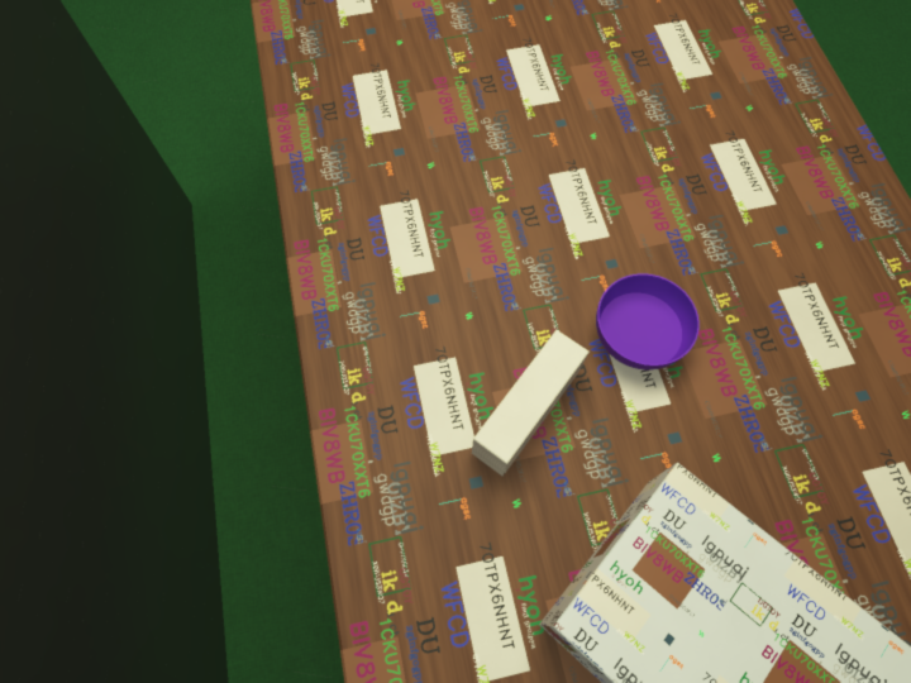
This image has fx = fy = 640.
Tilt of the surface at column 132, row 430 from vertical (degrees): 0°
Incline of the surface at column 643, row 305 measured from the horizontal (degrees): 0°
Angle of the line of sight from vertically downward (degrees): 23°
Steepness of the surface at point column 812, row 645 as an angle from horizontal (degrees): 0°
